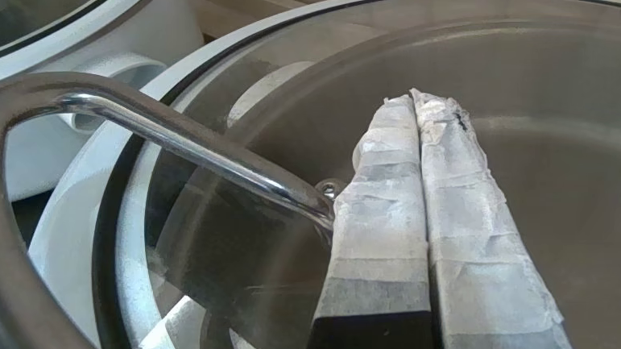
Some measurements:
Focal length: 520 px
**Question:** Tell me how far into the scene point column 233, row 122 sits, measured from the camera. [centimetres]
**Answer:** Approximately 23.7 cm.

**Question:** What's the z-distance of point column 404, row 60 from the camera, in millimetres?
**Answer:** Approximately 278 mm.

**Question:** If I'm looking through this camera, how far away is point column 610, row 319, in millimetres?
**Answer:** Approximately 228 mm.

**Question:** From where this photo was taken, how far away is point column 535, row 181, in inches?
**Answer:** Approximately 10.8 in.

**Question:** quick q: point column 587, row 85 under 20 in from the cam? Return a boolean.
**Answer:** True

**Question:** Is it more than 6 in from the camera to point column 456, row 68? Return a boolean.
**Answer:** True

